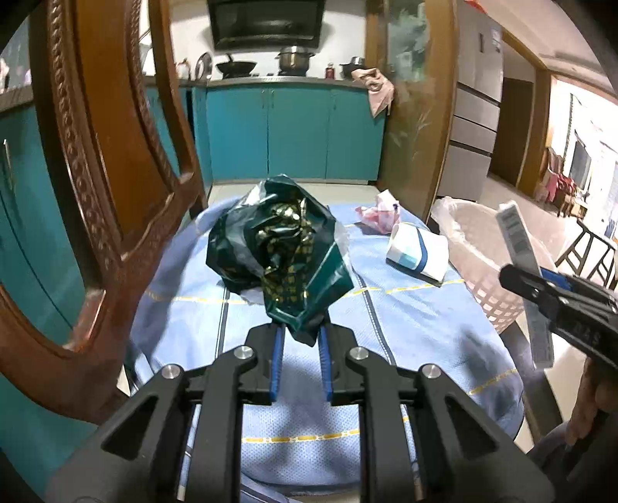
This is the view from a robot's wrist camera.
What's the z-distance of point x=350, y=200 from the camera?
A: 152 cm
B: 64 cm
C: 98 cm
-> A
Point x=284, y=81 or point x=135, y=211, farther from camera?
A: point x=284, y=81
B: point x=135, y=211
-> A
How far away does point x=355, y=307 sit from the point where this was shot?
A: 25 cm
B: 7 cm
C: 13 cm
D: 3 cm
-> A
